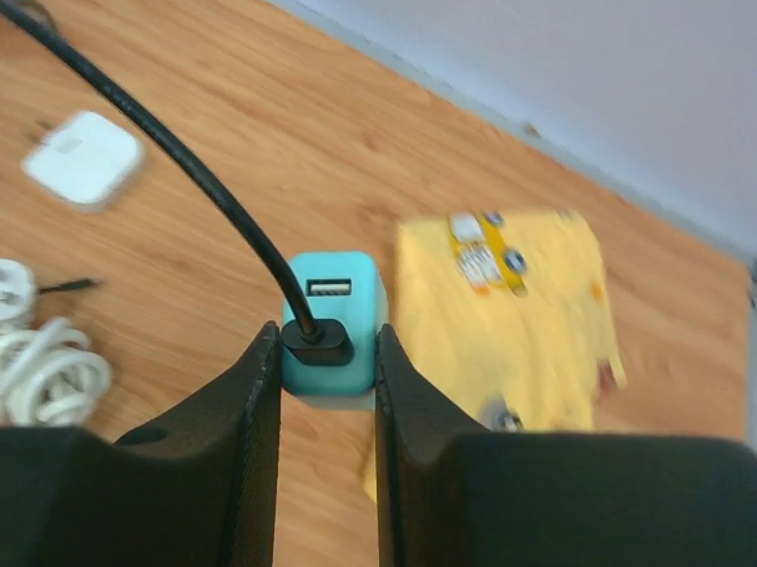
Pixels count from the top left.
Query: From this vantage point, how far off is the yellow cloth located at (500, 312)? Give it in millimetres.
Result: 384 millimetres.
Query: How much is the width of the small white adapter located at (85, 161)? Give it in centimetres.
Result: 6.3 centimetres.
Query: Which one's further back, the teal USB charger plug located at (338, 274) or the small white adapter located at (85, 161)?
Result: The small white adapter.
